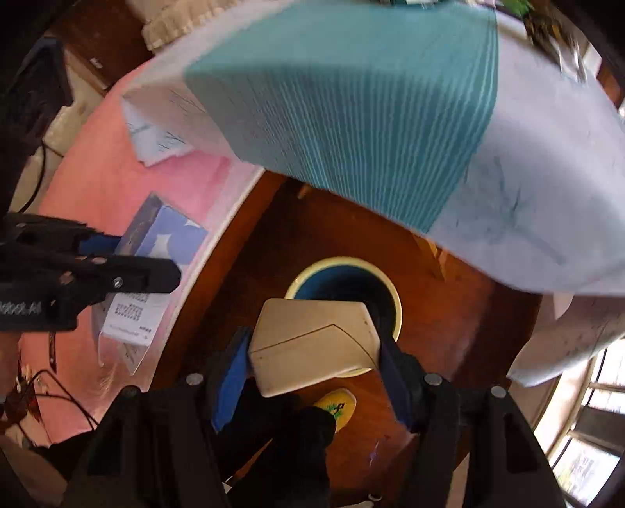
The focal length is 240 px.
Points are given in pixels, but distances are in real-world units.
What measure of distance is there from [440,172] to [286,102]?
10.0cm

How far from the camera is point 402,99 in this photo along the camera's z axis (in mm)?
83

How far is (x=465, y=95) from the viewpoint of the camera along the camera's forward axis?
0.066 m

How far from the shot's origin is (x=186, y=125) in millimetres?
220

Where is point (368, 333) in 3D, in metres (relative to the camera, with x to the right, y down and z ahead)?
(0.026, 0.030, 0.104)

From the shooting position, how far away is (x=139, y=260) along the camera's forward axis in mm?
101

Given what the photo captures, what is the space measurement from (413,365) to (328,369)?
36mm

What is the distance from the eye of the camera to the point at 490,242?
132 mm

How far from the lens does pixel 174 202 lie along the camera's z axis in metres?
0.376

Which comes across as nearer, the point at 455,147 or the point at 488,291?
the point at 455,147

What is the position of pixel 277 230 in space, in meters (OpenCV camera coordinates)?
(-0.122, -0.134, 0.816)

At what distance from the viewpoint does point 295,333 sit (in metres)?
0.105

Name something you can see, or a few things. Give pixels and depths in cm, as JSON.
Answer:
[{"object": "beige box", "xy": [314, 344], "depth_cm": 10.3}, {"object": "yellow slipper", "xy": [337, 404], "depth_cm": 61.1}]

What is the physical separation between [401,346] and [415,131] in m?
0.672

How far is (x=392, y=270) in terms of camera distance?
2.320ft

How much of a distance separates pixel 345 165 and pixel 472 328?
0.711 metres

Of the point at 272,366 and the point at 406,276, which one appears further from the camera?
the point at 406,276

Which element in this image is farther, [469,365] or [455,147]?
[469,365]
